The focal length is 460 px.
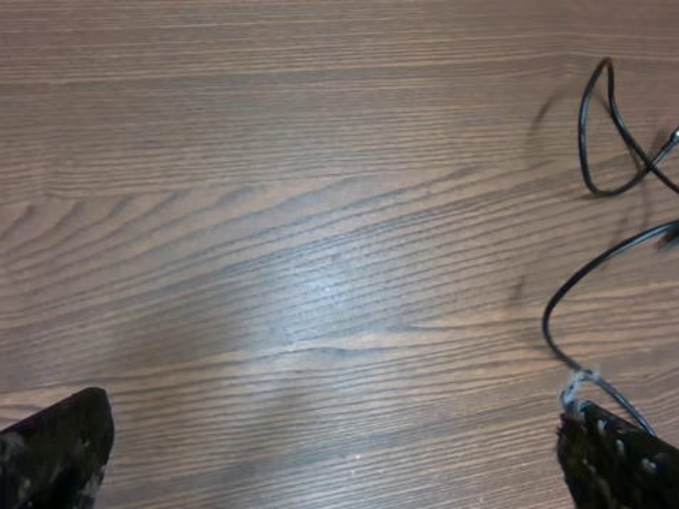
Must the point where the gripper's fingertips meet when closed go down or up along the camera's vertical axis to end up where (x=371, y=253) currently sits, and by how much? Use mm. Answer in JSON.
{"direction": "up", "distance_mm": 34}

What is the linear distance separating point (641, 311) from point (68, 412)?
1.421ft

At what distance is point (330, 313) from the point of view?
336 millimetres

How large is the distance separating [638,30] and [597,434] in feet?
1.678

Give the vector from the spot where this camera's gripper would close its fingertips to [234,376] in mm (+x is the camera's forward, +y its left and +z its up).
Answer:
(220, 72, -50)

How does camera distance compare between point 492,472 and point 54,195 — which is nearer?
point 54,195

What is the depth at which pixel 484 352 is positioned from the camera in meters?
0.353

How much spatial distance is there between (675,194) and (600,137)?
88 millimetres

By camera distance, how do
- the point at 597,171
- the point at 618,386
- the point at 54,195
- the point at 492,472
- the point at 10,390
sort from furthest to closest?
the point at 597,171 → the point at 618,386 → the point at 492,472 → the point at 54,195 → the point at 10,390

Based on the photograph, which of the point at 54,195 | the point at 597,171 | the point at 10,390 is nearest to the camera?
the point at 10,390

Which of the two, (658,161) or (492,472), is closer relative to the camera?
(492,472)

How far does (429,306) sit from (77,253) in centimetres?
25.3

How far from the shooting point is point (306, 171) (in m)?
0.354

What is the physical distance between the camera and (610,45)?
438mm

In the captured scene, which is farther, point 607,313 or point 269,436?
point 607,313

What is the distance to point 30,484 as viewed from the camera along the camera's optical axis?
7.2 centimetres

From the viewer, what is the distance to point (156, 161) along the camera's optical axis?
333 mm

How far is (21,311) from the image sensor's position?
11.73 inches

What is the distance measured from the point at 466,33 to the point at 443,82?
0.057 meters

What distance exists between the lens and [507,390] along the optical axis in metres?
0.351

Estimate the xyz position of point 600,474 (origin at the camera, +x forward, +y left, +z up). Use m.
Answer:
(0.081, -0.047, -0.039)

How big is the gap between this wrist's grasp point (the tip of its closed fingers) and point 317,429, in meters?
0.241

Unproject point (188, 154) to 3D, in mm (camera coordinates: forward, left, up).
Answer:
(339, 111, 73)

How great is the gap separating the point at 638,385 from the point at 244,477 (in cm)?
32.0

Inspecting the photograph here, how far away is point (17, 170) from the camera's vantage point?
1.031 ft

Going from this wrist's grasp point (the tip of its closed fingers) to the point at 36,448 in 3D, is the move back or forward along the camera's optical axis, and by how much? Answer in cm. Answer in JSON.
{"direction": "back", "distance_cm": 2.3}

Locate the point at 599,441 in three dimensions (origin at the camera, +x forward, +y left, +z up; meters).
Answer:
(0.081, -0.047, -0.034)
